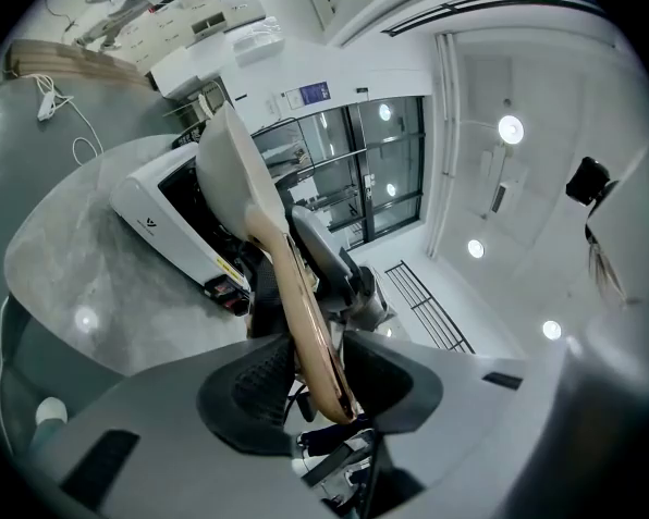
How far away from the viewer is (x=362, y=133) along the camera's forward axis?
250.9 centimetres

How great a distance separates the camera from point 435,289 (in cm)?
420.1

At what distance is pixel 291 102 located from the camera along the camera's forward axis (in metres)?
1.748

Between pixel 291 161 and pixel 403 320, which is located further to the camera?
pixel 403 320

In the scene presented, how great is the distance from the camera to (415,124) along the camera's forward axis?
2700mm

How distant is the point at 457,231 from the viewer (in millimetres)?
3984

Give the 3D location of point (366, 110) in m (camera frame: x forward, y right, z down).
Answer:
(2.289, 0.784, -2.671)

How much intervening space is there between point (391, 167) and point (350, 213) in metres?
1.434

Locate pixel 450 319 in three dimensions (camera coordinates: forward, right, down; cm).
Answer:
(353.1, 320.6, 154.1)

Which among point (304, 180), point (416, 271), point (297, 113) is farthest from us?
point (416, 271)

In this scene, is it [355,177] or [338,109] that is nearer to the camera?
[338,109]

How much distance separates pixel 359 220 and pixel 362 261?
118.6 centimetres

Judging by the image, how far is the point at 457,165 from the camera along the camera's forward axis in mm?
3095

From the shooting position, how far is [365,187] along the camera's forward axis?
3.249 meters

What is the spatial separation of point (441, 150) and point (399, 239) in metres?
2.493

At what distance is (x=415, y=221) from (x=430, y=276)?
173.2 cm

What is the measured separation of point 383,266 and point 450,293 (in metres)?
2.103

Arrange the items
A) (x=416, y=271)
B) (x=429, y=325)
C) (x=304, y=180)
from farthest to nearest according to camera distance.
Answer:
(x=416, y=271) > (x=429, y=325) > (x=304, y=180)

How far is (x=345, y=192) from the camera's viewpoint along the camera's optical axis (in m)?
3.245

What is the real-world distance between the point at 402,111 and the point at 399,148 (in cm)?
78.4

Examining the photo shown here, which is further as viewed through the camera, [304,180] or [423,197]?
[423,197]

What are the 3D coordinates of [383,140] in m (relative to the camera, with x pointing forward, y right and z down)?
(2.774, 1.216, -2.376)

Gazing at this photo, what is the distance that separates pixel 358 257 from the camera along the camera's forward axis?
4266 millimetres
